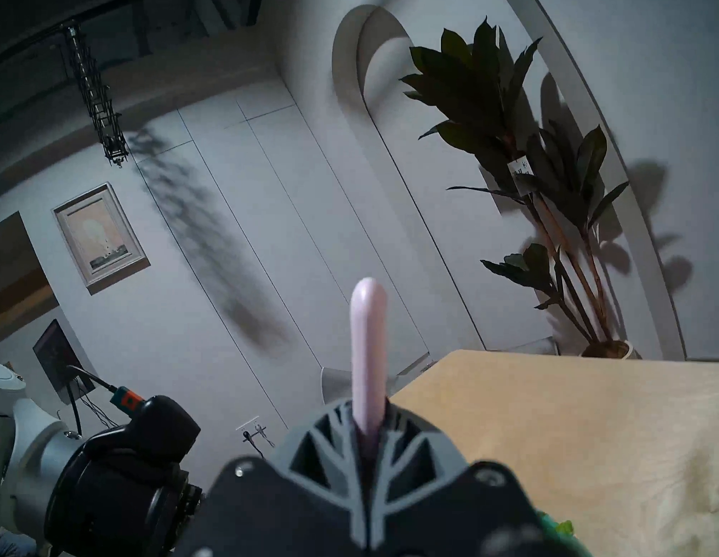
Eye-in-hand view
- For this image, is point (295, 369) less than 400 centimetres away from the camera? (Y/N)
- Y.
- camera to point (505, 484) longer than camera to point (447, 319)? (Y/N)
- N.
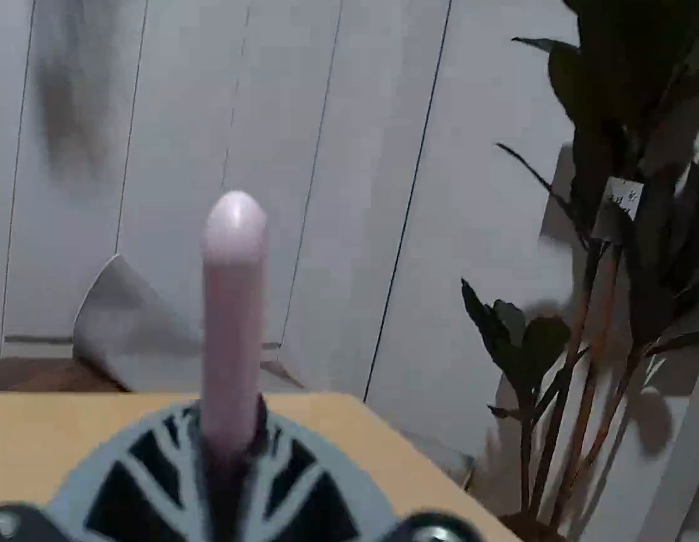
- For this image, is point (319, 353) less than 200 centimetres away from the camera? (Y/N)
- N.
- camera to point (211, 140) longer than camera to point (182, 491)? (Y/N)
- Y.
